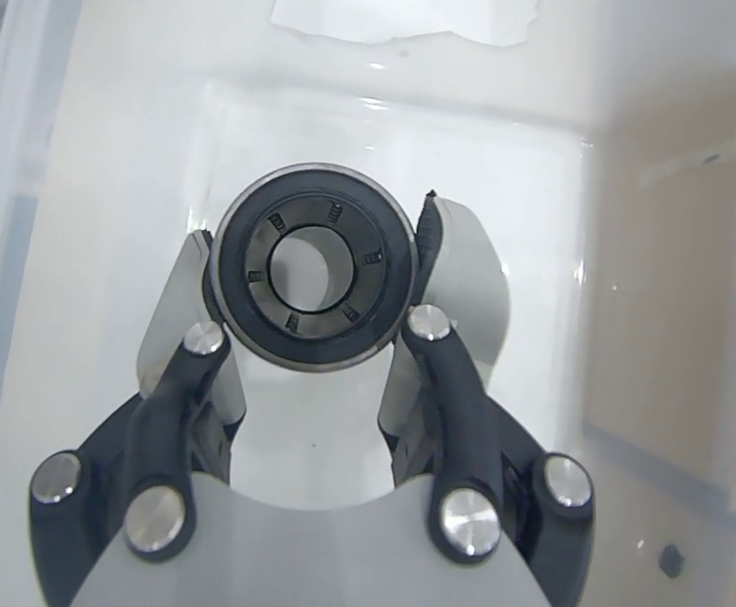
sensor-to-spot at pixel (290,118) distance (cm) = 16.4
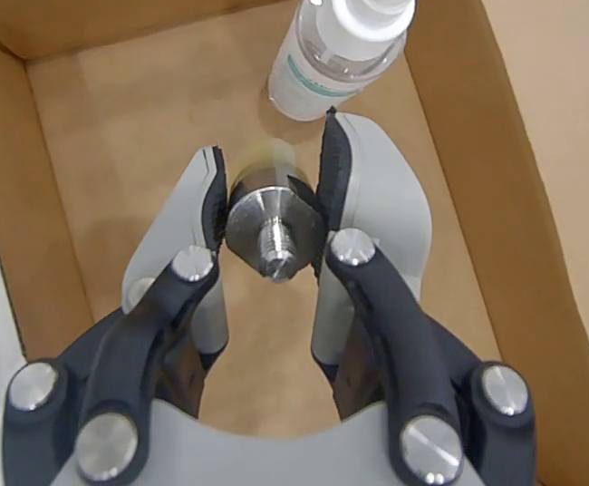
sensor-to-spot at pixel (414,407) distance (cm) = 6.8
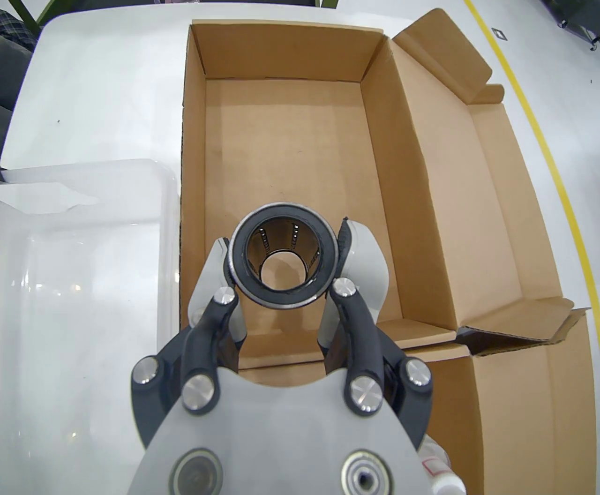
sensor-to-spot at pixel (407,183) distance (cm) = 22.2
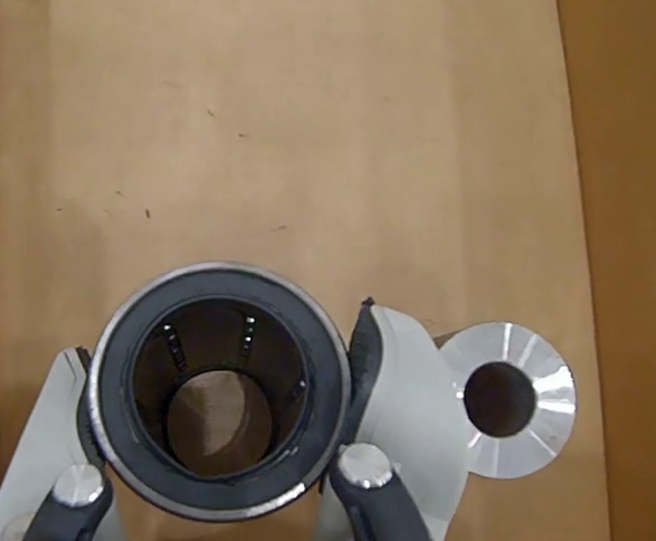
sensor-to-spot at pixel (48,196) distance (cm) = 16.7
